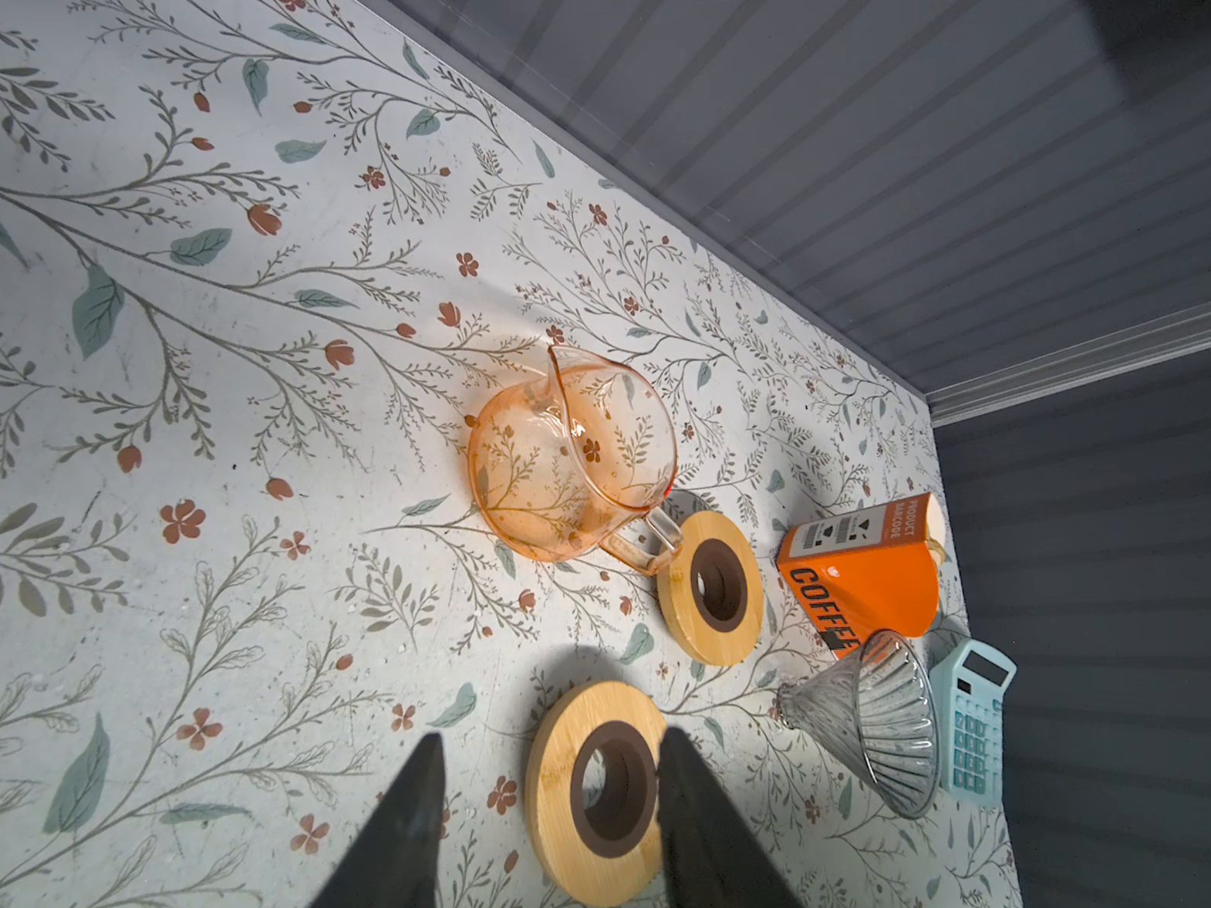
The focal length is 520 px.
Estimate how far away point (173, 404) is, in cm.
23.0
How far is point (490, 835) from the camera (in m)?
0.26
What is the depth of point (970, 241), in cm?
53.5
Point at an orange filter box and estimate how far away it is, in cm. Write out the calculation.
Location: (861, 561)
Edge pixels: (798, 596), (942, 559)
Size in pixels = sqrt((942 - 798)^2 + (596 - 559)^2) = 149 px
Physical size ≈ 11.2 cm
Distance = focal length * physical size / size in pixels = 520 * 11.2 / 149 = 39.1 cm
